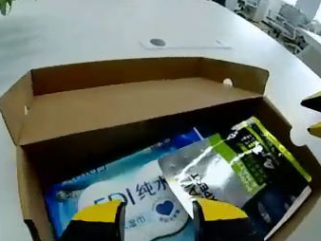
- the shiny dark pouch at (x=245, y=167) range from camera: 18.6 centimetres.
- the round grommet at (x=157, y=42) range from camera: 48.3 centimetres.
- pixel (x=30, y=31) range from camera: 42.5 centimetres.
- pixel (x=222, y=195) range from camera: 16.2 centimetres.
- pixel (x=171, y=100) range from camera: 22.9 centimetres.
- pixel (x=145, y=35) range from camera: 49.9 centimetres.
